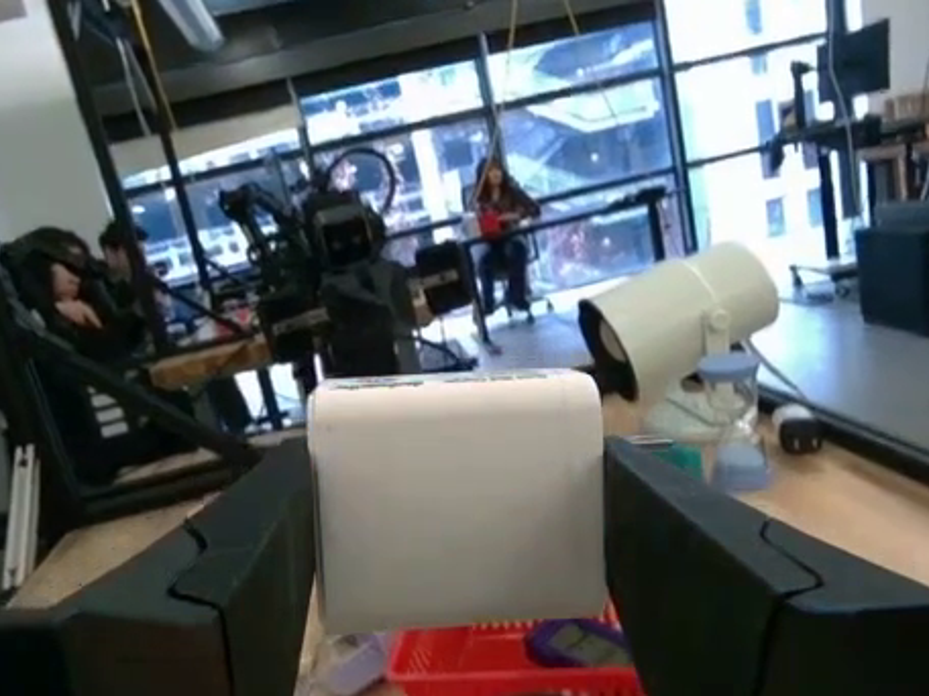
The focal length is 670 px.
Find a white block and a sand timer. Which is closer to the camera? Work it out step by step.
White block: at (455, 454), depth: about 9.9 cm
Sand timer: at (726, 369), depth: about 48.6 cm
Comparison: 9.9 < 48.6
Closer to the camera: white block
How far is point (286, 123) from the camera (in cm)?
418.3
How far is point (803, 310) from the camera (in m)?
3.592
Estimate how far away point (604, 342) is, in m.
0.624
